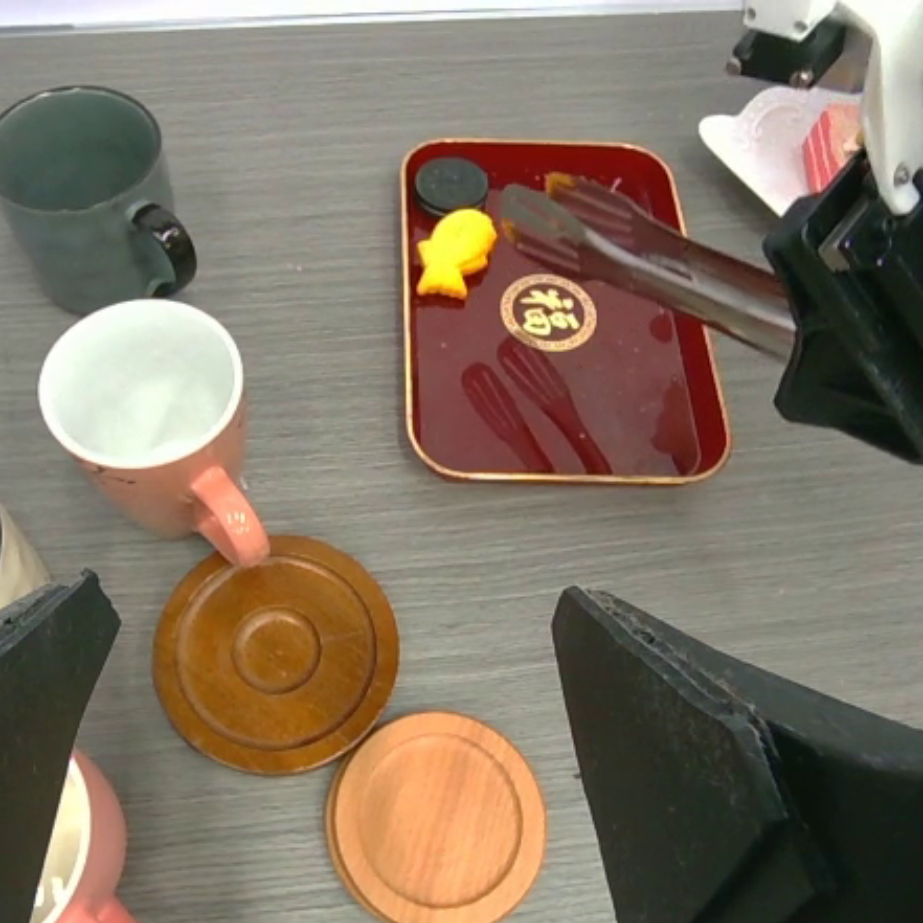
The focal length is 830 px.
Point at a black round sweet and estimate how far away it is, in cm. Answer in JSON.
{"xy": [451, 183], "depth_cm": 49.5}
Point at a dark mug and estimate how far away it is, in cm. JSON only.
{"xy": [74, 155], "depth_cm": 44.6}
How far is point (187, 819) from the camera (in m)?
0.352
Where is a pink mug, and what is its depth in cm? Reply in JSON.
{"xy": [143, 402], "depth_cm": 38.4}
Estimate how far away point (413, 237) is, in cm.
49.1
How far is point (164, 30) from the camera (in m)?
0.580
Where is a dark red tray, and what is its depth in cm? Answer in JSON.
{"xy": [599, 388], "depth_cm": 45.0}
